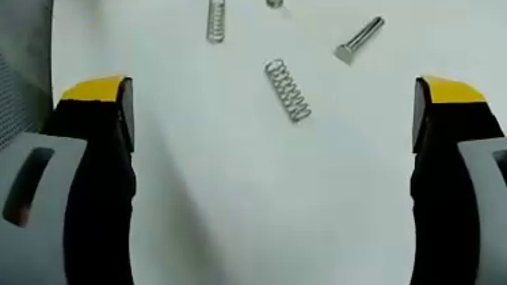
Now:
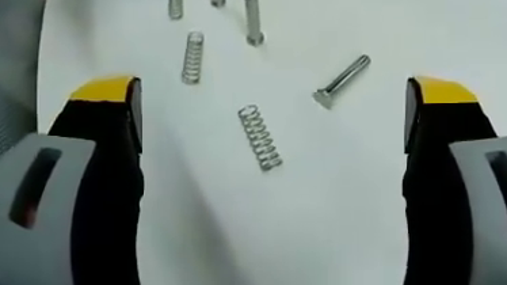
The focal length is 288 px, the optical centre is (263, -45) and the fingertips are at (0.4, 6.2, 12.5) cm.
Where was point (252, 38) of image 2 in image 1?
[272, 1]
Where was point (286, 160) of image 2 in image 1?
[313, 112]
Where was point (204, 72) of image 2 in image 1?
[227, 32]
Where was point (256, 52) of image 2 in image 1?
[276, 13]
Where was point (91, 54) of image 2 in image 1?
[108, 22]
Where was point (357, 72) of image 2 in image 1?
[373, 32]
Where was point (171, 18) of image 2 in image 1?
out of view
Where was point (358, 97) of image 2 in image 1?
[375, 54]
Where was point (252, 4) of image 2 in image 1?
out of view
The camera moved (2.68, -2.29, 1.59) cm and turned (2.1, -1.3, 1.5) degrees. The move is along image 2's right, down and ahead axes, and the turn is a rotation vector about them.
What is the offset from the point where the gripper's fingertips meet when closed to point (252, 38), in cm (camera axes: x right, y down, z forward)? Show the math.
In image 1: (272, 1)
Lens distortion: small
Without the rotation = (272, 1) rotated by (-2.1, 1.3, -1.5) degrees = (280, 12)
Shift in x = 280 − 252 = 28 px
Pixels from centre = 280 − 263 = 17 px
Depth = (focal length × move right − pixels from centre × move ahead) ÷ shift = (288 × 2.68 − 17 × 1.59) ÷ 28 = (771.84 − 27.03) ÷ 28 = 744.81 ÷ 28 = 26.6 cm
Right of the camera ≈ -1.0 cm
Down from the camera ≈ 7.9 cm
From the fingertips = (right, down, depth) − fingertips = (-1.0, 7.9, 26.6) − (0.4, 6.2, 12.5) = (-1.4, 1.7, 14.1) cm
Between the fingers? no
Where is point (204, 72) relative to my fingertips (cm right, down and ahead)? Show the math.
In image 1: (227, 32)
Lens distortion: too large to triangulate
Estimated depth ≈ 23.6 cm
Right of the camera ≈ -5.2 cm
Down from the camera ≈ 10.3 cm
From the fingertips = (right, down, depth) − fingertips = (-5.2, 10.3, 23.6) − (0.4, 6.2, 12.5) = (-5.6, 4.1, 11.1) cm
Between the fingers? no
